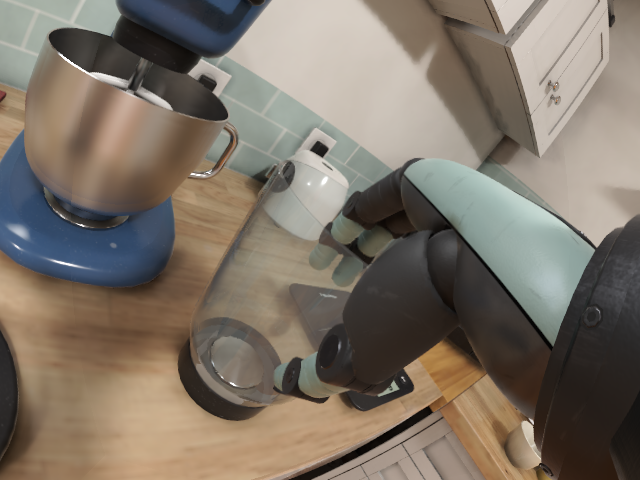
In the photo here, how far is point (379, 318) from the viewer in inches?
3.14

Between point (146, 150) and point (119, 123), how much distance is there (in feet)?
0.100

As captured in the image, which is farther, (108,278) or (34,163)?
(108,278)

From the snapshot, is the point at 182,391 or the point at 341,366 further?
the point at 182,391

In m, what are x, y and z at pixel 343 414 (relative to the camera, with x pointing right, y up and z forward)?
(0.029, -0.213, 0.347)

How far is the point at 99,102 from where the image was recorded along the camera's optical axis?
0.159m

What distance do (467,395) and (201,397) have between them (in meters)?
0.598

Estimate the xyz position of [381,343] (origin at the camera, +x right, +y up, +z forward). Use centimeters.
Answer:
(1.6, -2.8, 8.1)

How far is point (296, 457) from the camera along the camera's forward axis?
0.258 meters

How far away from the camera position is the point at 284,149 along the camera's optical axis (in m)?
0.750

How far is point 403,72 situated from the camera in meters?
0.736

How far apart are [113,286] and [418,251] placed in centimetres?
29.1

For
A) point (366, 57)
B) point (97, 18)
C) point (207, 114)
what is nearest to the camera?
point (207, 114)

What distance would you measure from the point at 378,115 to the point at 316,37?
294mm

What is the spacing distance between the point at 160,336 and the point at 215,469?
0.136 m

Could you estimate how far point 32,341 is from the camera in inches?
6.68

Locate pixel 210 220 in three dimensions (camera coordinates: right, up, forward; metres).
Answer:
(-0.178, 0.032, 0.495)

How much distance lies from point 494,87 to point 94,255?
1.038m

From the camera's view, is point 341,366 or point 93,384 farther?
point 93,384

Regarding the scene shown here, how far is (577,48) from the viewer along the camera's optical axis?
63.0 centimetres

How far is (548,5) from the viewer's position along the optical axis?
0.477 m

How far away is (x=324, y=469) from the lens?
1.207 metres

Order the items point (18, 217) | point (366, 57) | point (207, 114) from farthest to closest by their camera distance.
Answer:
1. point (366, 57)
2. point (207, 114)
3. point (18, 217)
